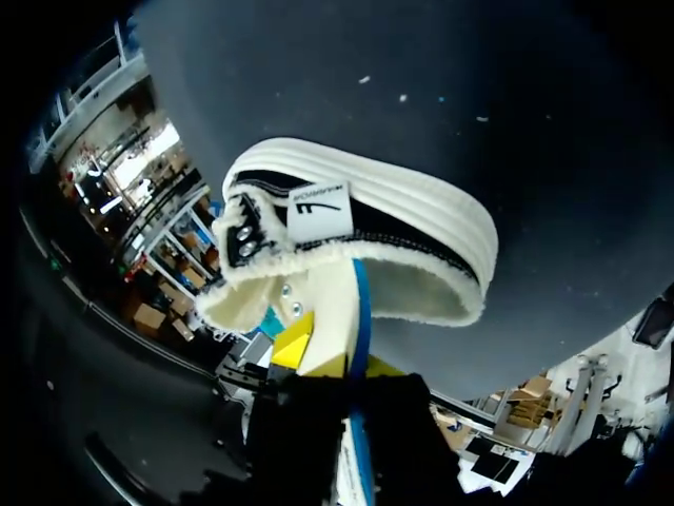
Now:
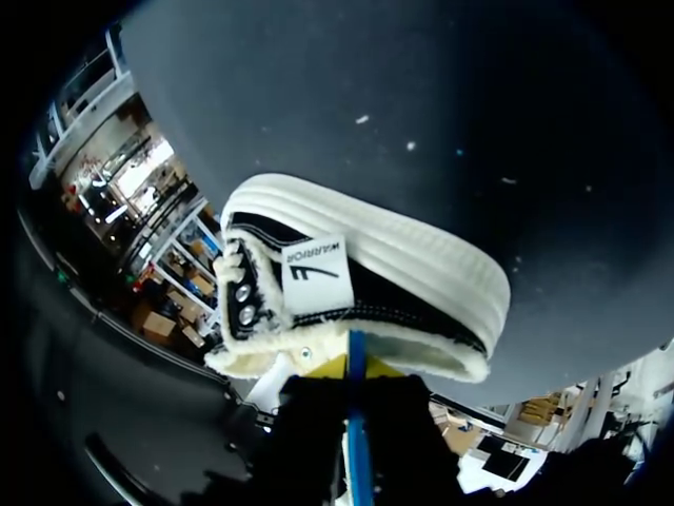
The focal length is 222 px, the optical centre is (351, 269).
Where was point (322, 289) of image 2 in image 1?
[325, 221]
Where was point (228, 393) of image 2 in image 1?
[216, 389]
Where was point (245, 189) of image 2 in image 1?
[250, 152]
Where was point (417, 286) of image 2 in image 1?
[411, 216]
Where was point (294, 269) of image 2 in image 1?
[299, 205]
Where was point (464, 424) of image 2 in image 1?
[454, 423]
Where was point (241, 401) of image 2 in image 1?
[229, 397]
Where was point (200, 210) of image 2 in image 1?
[195, 202]
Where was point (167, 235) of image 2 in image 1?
[161, 227]
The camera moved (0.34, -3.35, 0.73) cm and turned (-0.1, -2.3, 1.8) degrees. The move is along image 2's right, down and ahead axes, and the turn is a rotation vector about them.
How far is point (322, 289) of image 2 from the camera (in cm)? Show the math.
In image 1: (325, 221)
Lens distortion: small
With the camera's turn undone = (325, 221) rotated by (0.1, 2.3, -1.8) degrees = (332, 221)
Shift in y = 221 − 289 = -68 px
Pixels from centre = 221 − 269 = -48 px
Depth = (focal length × move down − pixels from centre × move ahead) / shift = (222 × (-3.35) − (-48) × 0.73) / (-68) = (-743.7 − (-35.04)) / (-68) = -708.66 / (-68) = 10.4 cm
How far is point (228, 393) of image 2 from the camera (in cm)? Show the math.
In image 1: (216, 389)
Lens distortion: too large to triangulate
Depth by eye ≈ 375.5 cm
